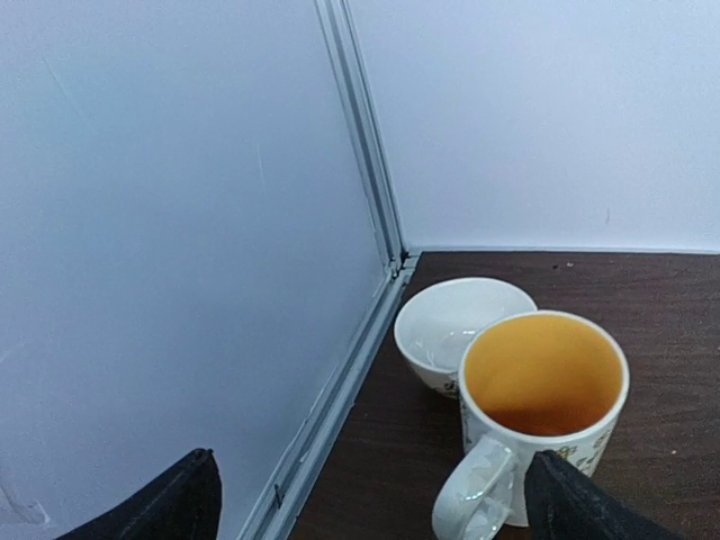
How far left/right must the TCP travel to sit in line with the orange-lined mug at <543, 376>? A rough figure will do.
Estimate: 4 inches right.
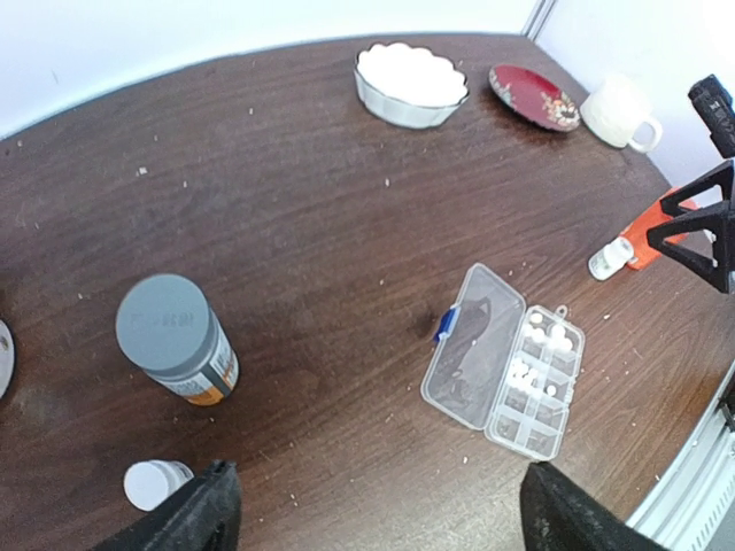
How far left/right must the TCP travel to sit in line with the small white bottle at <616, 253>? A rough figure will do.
Estimate: 10 inches right.
